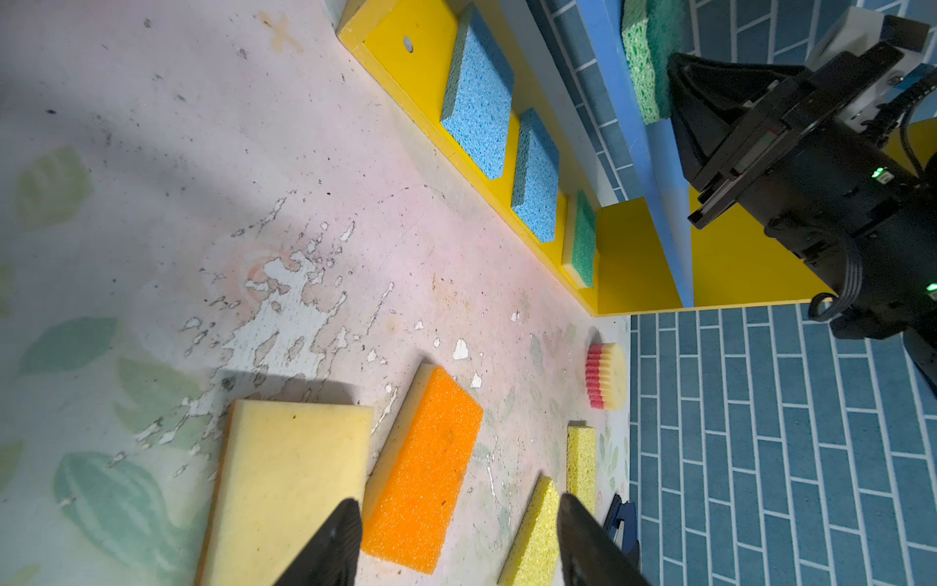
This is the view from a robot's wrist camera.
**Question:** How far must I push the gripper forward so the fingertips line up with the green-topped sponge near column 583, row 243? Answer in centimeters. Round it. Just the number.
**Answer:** 40

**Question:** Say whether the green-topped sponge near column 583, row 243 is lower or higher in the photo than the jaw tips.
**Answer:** higher

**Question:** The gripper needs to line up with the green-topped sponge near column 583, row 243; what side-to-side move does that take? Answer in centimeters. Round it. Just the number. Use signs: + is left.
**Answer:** -19

